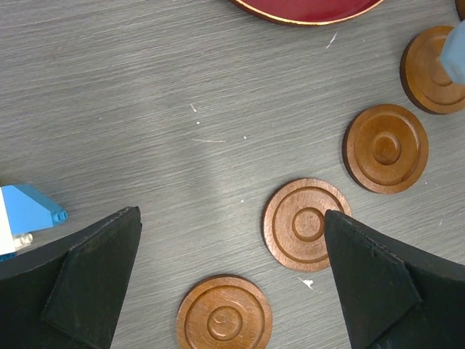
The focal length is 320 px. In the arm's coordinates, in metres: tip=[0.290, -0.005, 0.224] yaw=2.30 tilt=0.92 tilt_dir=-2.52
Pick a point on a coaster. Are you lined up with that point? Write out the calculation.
Coaster: pixel (423, 73)
Where the gripper would land if lowered straight down: (209, 199)
Offset right in the picture ≈ 0.264 m
Offset up in the picture ≈ 0.154 m
Picture right, in the arm's axes = (cos(yaw), sin(yaw)) = (cos(2.30), sin(2.30)) = (-0.666, 0.746)
Picture up, in the arm's axes = (-sin(yaw), cos(yaw)) = (-0.746, -0.666)
Move = offset right × picture right + offset up × picture up = 0.264 × (-0.666, 0.746) + 0.154 × (-0.746, -0.666) = (-0.291, 0.094) m
Goal = tip + move = (0.290, -0.005) + (-0.291, 0.094) = (-0.001, 0.089) m
Length of the move = √((-0.291)² + 0.094²) = 0.306 m
Lined up (within 0.02 m)? 0.306 ≥ 0.02, so no
